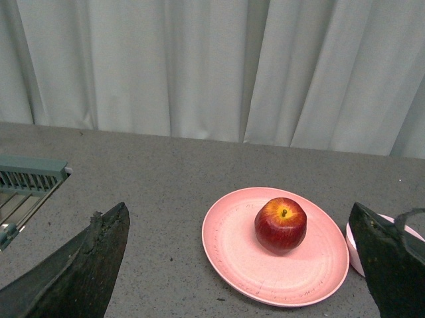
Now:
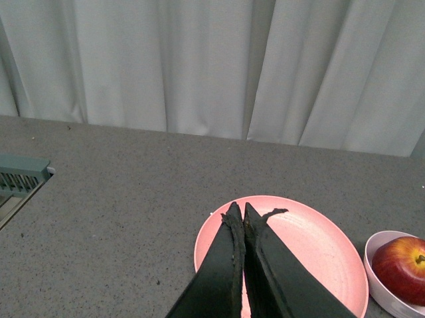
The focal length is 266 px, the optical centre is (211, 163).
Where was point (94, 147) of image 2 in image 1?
[106, 150]
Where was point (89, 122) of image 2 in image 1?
[100, 128]
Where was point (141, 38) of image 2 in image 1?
[149, 52]
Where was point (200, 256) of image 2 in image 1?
[208, 235]
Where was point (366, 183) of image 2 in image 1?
[350, 177]
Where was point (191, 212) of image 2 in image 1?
[196, 203]
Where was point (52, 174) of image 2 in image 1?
[69, 174]
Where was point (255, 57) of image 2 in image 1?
[250, 69]
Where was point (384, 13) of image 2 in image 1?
[358, 31]
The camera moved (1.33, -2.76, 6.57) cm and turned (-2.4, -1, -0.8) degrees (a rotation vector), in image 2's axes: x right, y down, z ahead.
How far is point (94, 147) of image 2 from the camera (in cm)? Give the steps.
Match in image 1: (106, 150)
Lens distortion: small
Corrected for the turn = (106, 150) rotated by (2.4, 1, 0.8) degrees = (111, 137)
Shift in x = 111 − 94 = 17 px
Pixels from centre = 111 − 211 = -100 px
Depth = (focal length × move right − pixels from centre × move ahead) ÷ shift = (266 × 1.33 − (-100) × 6.57) ÷ 17 = (353.78 − (-657)) ÷ 17 = 1010.78 ÷ 17 = 59.5 cm
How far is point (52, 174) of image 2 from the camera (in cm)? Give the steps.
Match in image 1: (69, 174)
Lens distortion: small
Corrected for the turn = (69, 174) rotated by (2.4, 1, 0.8) degrees = (75, 161)
Shift in x = 75 − 52 = 23 px
Pixels from centre = 75 − 211 = -136 px
Depth = (focal length × move right − pixels from centre × move ahead) ÷ shift = (266 × 1.33 − (-136) × 6.57) ÷ 23 = (353.78 − (-893.52)) ÷ 23 = 1247.3 ÷ 23 = 54.2 cm
